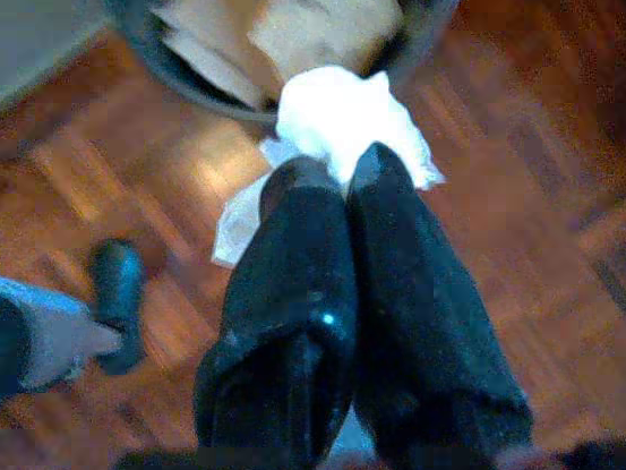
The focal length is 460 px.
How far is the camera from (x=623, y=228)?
689 mm

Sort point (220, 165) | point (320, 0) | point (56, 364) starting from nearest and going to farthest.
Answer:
point (56, 364), point (320, 0), point (220, 165)

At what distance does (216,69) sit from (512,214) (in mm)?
468

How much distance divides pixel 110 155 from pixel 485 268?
1.879 ft

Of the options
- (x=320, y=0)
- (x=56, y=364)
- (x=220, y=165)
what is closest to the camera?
(x=56, y=364)

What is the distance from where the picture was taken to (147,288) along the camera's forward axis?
66.6 cm

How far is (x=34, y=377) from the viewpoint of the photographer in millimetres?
360

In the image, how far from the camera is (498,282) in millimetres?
685

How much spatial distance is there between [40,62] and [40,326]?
0.425m

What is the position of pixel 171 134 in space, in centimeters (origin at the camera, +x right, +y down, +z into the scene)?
(-20.4, -14.4, 65.1)

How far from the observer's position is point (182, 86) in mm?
407

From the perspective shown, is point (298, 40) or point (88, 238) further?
point (88, 238)

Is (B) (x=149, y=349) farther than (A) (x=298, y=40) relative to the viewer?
Yes

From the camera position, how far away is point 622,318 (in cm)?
70.2

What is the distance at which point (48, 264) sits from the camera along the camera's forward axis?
0.659m

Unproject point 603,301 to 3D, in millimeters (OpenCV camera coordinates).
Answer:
(450, 104, 697)

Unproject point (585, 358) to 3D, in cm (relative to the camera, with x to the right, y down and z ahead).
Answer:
(42.5, 19.3, 70.5)

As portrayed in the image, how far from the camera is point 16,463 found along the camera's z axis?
679 millimetres

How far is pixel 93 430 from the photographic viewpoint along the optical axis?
2.218ft

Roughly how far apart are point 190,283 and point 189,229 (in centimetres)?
7.9

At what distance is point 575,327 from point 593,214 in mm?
177

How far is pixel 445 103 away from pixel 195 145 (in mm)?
367
